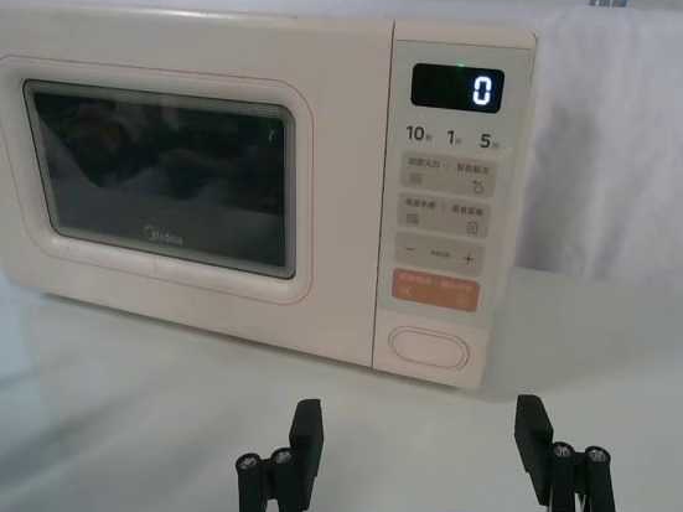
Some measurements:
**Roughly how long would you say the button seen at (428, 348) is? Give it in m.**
0.058 meters

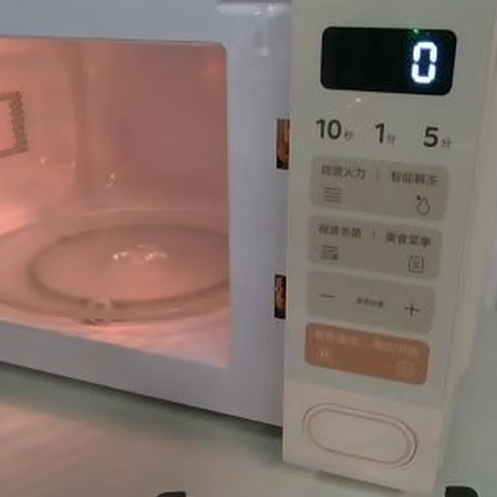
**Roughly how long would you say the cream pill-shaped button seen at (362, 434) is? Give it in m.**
0.059 meters

